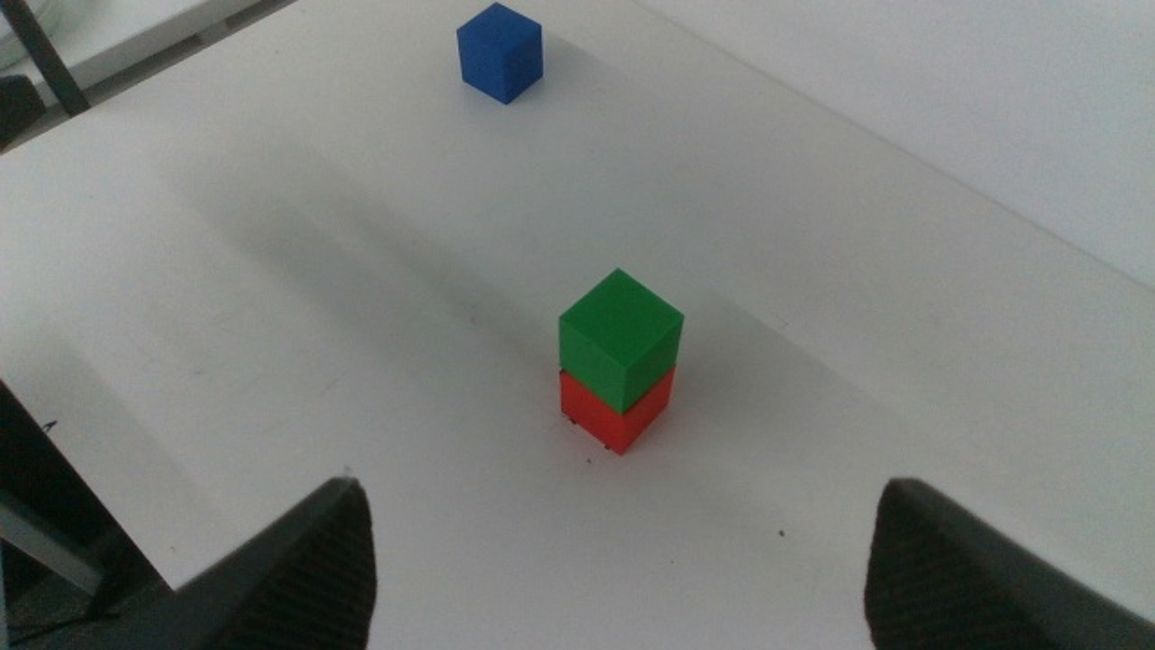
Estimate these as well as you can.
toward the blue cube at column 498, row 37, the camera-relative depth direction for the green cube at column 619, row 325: farther
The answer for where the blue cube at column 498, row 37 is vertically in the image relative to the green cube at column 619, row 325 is up.
